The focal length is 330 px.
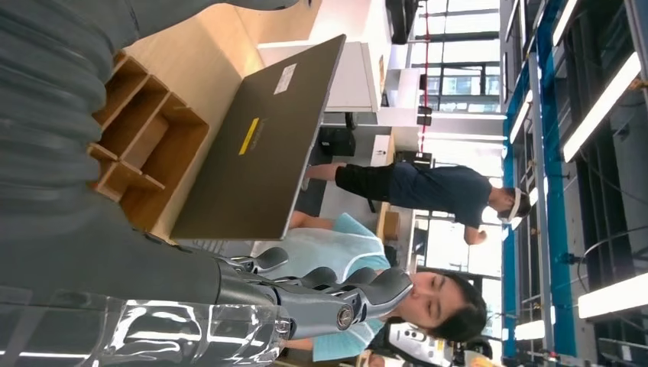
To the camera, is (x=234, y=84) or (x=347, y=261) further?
(x=347, y=261)

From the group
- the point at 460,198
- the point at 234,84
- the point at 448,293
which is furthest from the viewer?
the point at 460,198

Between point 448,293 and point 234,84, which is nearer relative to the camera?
point 234,84

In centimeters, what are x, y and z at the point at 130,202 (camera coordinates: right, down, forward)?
(-20.2, 1.5, 34.4)

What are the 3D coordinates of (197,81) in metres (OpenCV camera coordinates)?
(-0.212, -0.180, 0.555)

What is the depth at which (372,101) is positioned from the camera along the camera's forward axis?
766mm

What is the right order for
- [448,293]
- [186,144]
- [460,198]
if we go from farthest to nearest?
[460,198] > [448,293] > [186,144]

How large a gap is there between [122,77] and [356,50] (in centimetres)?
45.9

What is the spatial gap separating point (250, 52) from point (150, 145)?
386 mm

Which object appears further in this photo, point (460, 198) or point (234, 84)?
point (460, 198)

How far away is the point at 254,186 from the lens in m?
0.447

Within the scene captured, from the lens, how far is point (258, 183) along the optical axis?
44.4cm

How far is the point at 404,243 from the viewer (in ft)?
10.137

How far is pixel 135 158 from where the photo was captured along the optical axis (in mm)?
372

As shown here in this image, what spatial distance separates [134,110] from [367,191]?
7.299 ft

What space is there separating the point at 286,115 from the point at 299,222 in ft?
2.305

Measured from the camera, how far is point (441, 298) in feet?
2.848

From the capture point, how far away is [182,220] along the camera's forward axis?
1.631 ft

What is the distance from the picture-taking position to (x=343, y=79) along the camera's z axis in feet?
2.417

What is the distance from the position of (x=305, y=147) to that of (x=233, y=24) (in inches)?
14.26

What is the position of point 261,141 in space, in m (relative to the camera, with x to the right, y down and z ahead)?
(-0.092, -0.069, 0.500)

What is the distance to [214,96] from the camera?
23.58 inches

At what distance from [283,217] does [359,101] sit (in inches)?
18.86
